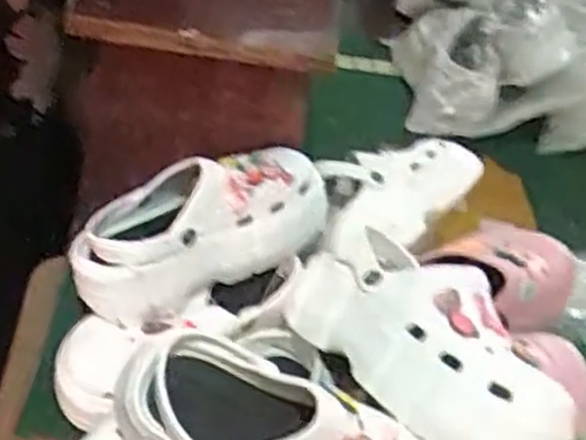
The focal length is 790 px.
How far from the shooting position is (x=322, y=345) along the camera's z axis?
65.2cm

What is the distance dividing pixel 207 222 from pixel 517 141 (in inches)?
22.59

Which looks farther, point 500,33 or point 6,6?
point 500,33

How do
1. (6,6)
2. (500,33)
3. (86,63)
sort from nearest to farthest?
(6,6) → (86,63) → (500,33)

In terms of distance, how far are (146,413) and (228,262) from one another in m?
0.20

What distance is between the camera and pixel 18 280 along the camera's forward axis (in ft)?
2.84

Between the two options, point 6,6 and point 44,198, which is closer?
point 6,6

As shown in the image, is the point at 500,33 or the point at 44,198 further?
the point at 500,33

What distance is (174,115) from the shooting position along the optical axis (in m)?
0.81

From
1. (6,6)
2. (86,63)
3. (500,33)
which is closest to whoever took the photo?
(6,6)

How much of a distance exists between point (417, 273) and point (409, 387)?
3.90 inches

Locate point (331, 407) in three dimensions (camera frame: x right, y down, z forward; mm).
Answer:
(25, 126, 536)

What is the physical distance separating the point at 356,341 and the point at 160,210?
229 millimetres

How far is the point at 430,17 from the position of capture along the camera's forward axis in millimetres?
1242

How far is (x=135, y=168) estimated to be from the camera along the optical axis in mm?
846

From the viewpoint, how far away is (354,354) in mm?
621

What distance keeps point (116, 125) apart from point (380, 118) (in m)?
0.42

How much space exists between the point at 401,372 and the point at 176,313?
8.26 inches

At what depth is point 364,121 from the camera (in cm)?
110.4

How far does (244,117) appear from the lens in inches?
30.89

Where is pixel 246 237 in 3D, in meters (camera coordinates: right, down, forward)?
(-0.043, 0.016, 0.706)

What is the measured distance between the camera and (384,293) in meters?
0.63

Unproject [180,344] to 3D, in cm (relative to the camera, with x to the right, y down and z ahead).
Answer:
(-8.1, 8.9, 55.9)
